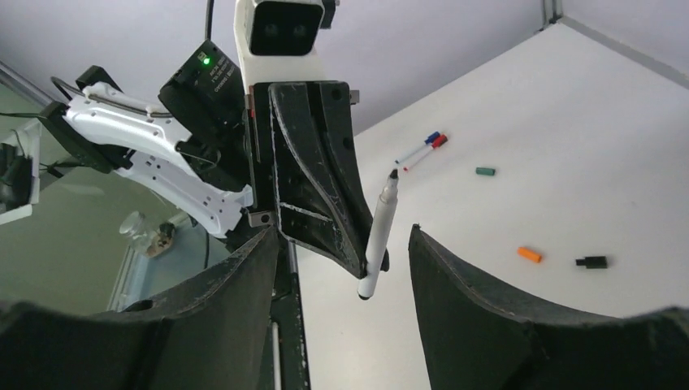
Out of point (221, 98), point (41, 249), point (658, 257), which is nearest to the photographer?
point (221, 98)

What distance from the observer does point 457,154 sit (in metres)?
0.665

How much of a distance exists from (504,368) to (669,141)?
0.616 metres

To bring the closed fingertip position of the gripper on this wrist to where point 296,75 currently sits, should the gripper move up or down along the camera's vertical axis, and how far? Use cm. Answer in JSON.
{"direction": "up", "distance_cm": 9.4}

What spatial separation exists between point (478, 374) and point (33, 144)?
91.9 centimetres

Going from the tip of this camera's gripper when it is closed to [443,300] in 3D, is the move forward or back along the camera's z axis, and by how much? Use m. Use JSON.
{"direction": "back", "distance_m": 0.052}

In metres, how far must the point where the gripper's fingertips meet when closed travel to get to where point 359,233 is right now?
0.047

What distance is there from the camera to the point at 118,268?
3.513 feet

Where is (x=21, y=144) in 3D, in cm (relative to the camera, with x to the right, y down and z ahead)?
(-67.0, -10.5, 71.4)

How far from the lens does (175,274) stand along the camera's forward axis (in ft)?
2.847

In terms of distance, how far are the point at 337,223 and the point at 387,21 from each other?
2.237 feet

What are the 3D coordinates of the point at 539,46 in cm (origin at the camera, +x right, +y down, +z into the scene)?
(40.4, -31.2, 73.0)

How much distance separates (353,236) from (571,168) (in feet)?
1.612

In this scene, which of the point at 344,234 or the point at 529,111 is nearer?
the point at 344,234

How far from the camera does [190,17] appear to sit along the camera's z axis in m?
0.673

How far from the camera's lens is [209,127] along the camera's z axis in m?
0.285

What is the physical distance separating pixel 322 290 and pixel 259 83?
1.579 ft

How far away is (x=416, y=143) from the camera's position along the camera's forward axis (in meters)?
0.737

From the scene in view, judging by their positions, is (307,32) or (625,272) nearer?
(307,32)

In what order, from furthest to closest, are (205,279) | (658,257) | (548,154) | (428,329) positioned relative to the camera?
(548,154), (658,257), (428,329), (205,279)

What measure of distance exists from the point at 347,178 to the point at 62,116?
1.288ft

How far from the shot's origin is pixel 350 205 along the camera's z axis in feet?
0.667

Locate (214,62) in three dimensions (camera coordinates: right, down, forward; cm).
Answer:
(-10.2, -10.2, 26.9)

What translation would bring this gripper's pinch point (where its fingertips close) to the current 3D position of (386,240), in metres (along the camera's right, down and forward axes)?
(0.021, 0.006, 0.025)

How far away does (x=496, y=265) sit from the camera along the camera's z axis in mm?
505

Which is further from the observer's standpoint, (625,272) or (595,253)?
(595,253)

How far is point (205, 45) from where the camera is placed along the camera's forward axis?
0.264 m
